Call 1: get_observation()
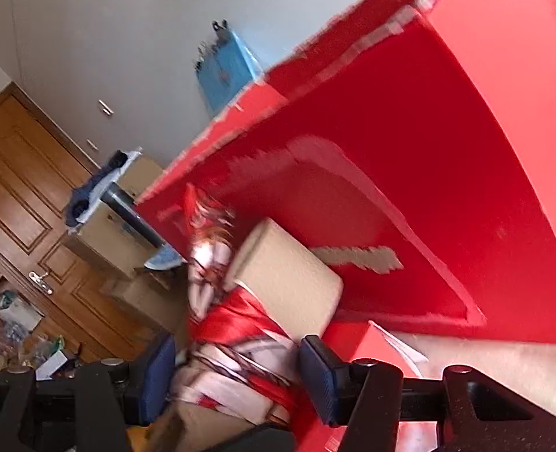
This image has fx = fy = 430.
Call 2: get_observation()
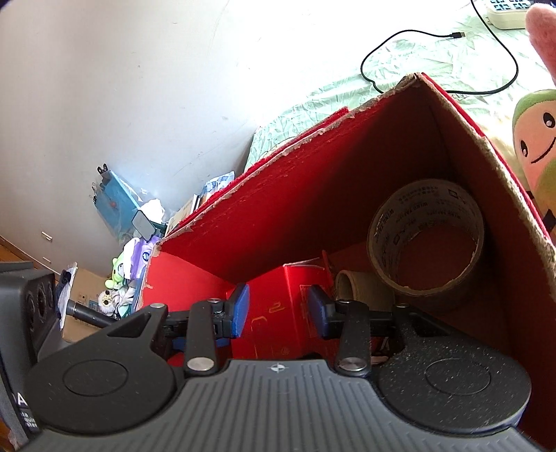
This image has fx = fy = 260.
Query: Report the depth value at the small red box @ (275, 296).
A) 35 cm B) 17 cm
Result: B)
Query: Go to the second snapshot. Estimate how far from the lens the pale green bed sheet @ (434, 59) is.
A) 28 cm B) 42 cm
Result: A)
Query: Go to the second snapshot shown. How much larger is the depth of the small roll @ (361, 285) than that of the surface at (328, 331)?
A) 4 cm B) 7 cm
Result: B)
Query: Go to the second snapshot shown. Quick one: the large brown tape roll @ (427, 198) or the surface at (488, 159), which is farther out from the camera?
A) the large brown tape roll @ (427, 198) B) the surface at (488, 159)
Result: A)
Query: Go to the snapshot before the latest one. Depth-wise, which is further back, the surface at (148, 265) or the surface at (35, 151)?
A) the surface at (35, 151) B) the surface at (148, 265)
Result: A)
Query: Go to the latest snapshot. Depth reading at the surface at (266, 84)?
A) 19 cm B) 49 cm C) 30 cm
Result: B)
